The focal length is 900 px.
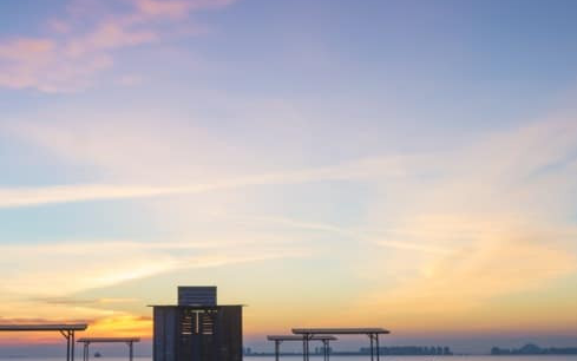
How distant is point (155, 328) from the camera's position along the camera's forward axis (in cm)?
4017

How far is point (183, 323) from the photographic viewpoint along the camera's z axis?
40.5 metres

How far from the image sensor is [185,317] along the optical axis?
133 feet

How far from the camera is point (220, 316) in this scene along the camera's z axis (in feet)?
135
